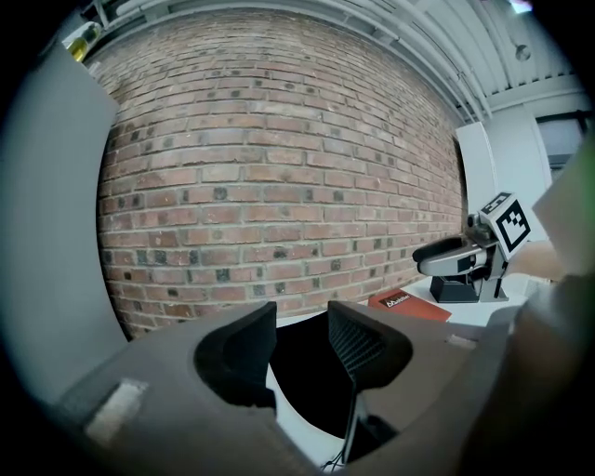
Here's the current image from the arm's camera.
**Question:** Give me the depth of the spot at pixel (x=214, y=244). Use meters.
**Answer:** about 0.360 meters

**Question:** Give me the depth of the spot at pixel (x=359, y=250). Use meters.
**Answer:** about 0.493 meters

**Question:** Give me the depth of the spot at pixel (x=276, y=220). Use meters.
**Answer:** about 0.403 meters

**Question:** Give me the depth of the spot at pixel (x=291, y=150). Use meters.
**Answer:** about 0.390 meters

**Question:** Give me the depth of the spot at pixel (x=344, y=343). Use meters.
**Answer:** about 0.072 meters

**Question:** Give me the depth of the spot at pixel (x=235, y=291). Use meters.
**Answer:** about 0.388 meters

